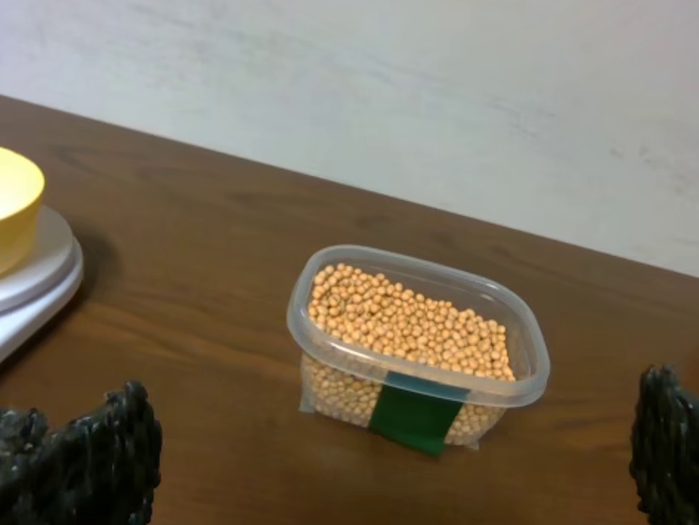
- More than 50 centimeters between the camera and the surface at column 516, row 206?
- yep
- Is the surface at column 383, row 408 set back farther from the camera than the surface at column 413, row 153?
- nope
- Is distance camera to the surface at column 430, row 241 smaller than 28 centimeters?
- nope
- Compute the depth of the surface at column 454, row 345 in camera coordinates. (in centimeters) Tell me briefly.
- 30 centimeters, roughly.
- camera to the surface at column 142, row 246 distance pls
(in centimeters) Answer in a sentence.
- Its depth is about 42 centimeters.
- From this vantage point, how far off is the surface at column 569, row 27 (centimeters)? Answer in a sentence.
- It's about 51 centimeters away.
